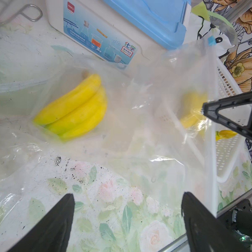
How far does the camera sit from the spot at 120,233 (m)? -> 0.321 m
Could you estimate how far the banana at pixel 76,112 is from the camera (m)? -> 0.289 m
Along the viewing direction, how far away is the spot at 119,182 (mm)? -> 349 mm
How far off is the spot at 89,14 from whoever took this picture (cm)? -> 30.2 cm
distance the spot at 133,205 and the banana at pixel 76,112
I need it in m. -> 0.246 m
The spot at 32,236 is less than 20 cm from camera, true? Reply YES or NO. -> YES
